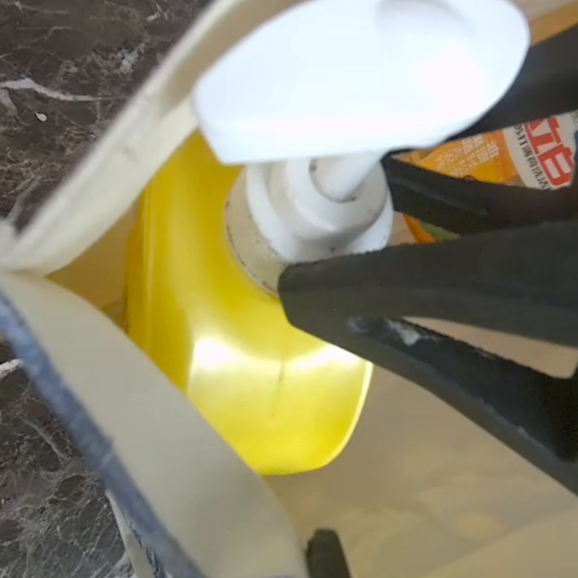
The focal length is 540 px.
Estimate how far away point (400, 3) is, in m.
0.076
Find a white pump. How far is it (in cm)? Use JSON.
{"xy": [375, 69], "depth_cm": 8.0}
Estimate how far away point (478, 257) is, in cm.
8.6
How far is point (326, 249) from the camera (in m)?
0.116
